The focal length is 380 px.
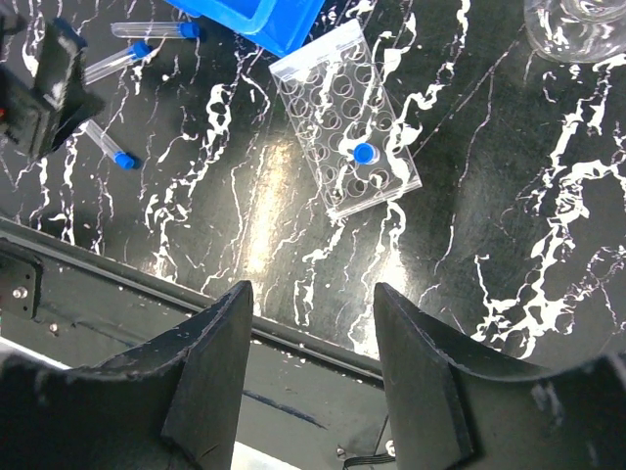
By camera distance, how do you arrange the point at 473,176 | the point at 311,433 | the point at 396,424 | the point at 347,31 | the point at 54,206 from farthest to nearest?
the point at 54,206 → the point at 311,433 → the point at 473,176 → the point at 347,31 → the point at 396,424

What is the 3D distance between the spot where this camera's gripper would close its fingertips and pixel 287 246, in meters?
0.21

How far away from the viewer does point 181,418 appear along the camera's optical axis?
0.07 m

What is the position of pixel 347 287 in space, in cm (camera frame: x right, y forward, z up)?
(2.8, 35.0, -4.4)

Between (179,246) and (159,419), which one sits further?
(179,246)

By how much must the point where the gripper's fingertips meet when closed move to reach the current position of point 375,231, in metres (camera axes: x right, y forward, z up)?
(0.053, 0.186, 0.026)

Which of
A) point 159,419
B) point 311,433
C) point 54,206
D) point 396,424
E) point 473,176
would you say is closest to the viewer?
point 159,419

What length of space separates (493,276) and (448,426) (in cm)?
28.1

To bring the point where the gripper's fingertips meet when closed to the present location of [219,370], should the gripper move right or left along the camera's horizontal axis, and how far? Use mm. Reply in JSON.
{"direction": "left", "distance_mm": 23}

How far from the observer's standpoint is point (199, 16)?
13.30 inches

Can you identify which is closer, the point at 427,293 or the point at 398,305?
the point at 398,305

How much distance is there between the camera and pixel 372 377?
1.180 ft

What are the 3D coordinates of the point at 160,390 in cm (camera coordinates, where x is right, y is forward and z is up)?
(-2.5, 6.1, -2.4)

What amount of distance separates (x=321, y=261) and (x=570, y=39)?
0.24 m

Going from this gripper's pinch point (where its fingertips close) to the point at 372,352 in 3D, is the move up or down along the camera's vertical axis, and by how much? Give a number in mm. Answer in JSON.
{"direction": "down", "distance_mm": 86}

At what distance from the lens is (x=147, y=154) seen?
0.38 meters

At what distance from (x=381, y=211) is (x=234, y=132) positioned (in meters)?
0.15

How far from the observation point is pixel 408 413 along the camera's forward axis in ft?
0.30

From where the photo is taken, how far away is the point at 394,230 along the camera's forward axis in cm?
33.1

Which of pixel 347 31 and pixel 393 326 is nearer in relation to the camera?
pixel 393 326

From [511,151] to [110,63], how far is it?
375 millimetres

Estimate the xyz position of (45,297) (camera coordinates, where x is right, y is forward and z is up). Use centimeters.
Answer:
(-31.6, 44.1, -6.7)

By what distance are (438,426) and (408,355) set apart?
0.90 inches

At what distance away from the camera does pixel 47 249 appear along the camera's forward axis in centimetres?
43.2

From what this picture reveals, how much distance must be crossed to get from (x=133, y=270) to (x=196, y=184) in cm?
12.2

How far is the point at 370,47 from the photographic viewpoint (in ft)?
1.02

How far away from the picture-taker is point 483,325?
325mm
